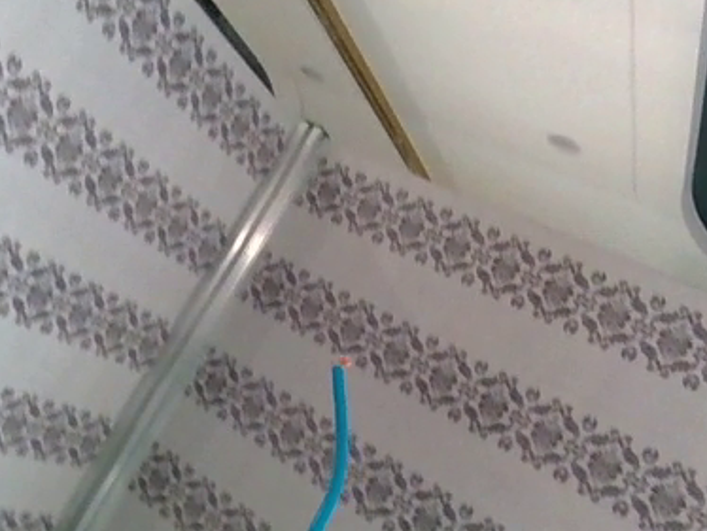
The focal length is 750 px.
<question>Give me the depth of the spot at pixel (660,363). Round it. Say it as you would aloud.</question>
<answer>seventy-two centimetres</answer>
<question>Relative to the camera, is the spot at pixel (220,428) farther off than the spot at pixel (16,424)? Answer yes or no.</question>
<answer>yes</answer>
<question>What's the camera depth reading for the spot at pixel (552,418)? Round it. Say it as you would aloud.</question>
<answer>seventy-three centimetres</answer>
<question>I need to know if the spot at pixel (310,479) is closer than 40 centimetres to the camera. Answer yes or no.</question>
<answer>no</answer>
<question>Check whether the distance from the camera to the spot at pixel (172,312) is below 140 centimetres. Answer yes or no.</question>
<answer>yes</answer>
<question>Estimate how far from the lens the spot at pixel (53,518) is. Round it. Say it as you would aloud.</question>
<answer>eighty-four centimetres</answer>
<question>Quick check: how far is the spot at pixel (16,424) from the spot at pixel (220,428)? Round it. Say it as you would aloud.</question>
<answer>twenty-three centimetres</answer>
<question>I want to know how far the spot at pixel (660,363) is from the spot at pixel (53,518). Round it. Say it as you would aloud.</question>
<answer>sixty-nine centimetres</answer>
